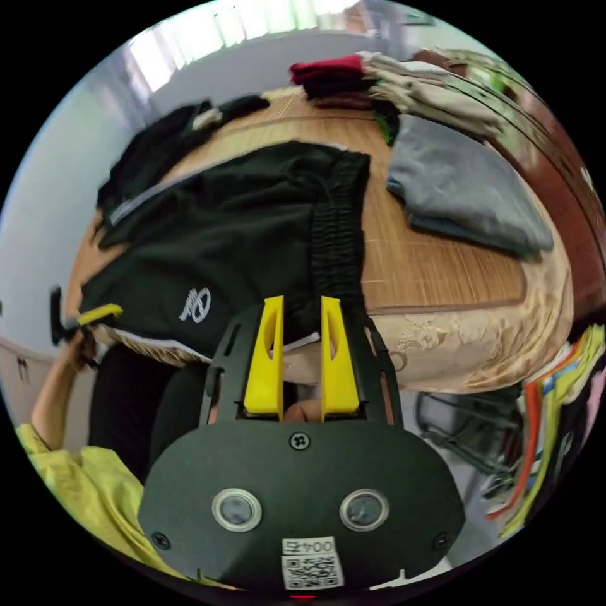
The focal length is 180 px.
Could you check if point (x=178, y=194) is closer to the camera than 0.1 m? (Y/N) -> N.
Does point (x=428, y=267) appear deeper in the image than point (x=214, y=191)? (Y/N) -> N.
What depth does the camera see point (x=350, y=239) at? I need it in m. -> 0.173 m.
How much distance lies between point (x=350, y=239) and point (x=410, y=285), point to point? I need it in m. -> 0.094 m.
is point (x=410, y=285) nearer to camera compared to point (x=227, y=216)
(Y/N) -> Y.
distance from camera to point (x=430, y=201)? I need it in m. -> 0.163 m.
